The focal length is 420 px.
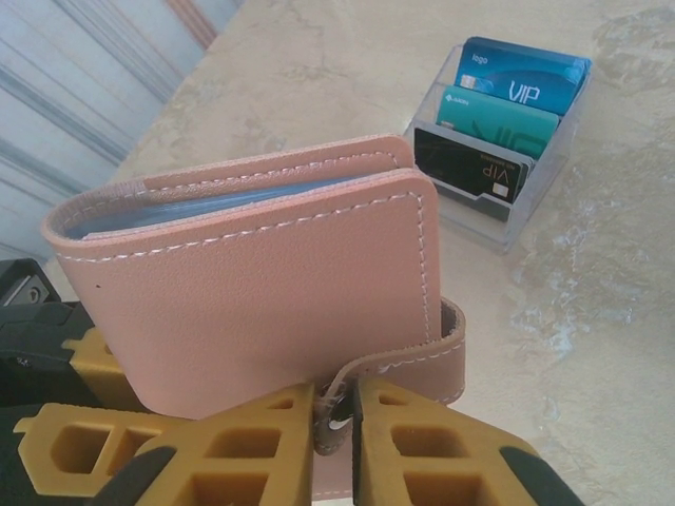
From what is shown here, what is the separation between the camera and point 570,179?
12.29 inches

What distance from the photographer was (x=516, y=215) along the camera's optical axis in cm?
29.0

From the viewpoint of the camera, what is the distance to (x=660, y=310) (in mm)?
260

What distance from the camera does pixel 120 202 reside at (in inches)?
3.40

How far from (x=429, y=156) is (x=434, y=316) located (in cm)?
26.4

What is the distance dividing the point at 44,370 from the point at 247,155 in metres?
0.375

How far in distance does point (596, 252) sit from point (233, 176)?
28.5 centimetres

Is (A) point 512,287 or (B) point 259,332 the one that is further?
(A) point 512,287

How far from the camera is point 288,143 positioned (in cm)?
44.1

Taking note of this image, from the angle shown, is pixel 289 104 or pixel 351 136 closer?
pixel 351 136

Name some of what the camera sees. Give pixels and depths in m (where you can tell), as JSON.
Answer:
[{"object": "clear glossy plastic stand", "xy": [506, 216]}, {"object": "card holder", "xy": [263, 294], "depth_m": 0.074}]

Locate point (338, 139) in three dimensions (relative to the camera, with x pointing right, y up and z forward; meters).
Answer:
(0.003, 0.111, 0.416)

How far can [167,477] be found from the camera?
5.7 centimetres

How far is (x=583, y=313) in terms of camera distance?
0.903ft

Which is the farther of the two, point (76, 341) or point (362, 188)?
point (76, 341)

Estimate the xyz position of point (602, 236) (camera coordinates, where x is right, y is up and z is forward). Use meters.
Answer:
(0.187, 0.010, 0.289)

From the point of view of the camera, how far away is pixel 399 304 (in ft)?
0.250

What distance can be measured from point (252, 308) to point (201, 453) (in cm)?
2.5
